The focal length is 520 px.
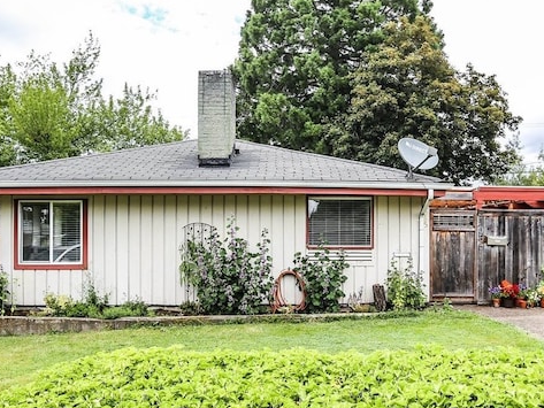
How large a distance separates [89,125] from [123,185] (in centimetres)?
1891

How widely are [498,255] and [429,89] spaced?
11.0m

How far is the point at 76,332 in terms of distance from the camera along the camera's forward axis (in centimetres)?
850

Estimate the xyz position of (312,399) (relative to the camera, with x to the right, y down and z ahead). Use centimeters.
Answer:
(20, 96, 248)

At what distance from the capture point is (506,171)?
76.1 ft

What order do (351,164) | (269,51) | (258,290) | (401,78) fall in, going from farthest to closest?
(269,51) → (401,78) → (351,164) → (258,290)

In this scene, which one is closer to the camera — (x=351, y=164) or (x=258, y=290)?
(x=258, y=290)

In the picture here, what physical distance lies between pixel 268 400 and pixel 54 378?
141 cm

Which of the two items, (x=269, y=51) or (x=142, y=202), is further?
(x=269, y=51)

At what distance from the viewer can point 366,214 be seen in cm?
990

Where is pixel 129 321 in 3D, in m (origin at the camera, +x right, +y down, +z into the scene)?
(-2.36, 1.99, 8.76)

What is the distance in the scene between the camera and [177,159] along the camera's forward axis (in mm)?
11540

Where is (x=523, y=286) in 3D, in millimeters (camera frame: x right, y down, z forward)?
(5310, 1752, 10563)

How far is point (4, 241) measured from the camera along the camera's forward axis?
10076mm

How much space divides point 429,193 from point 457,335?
316 cm

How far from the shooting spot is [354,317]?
351 inches

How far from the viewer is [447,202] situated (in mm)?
11415

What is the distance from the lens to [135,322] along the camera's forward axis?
8.76 metres

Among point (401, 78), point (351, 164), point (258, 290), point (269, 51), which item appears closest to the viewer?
point (258, 290)

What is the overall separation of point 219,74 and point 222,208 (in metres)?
3.13

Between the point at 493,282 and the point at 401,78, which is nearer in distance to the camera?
the point at 493,282

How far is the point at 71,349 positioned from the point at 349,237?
17.0 feet

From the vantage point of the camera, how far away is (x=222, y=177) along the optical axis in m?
9.72
